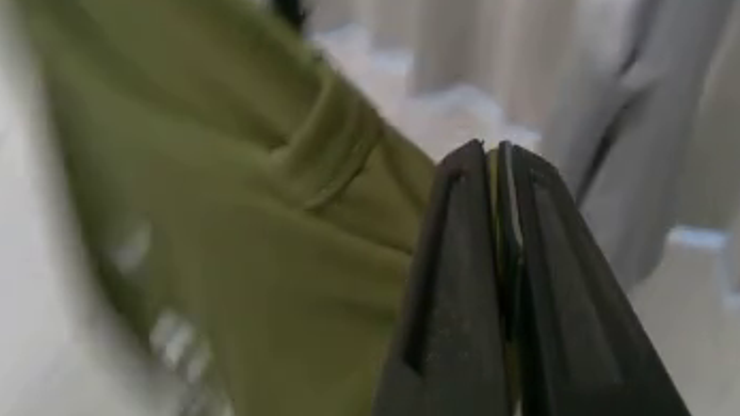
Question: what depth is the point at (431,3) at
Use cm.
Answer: 144 centimeters

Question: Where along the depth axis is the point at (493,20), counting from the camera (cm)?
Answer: 140 centimeters

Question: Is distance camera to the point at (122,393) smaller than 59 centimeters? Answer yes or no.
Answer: no

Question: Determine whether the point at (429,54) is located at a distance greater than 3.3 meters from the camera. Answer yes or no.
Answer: no

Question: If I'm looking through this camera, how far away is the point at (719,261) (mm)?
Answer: 1287 millimeters

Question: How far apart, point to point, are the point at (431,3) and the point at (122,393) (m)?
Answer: 0.94 meters

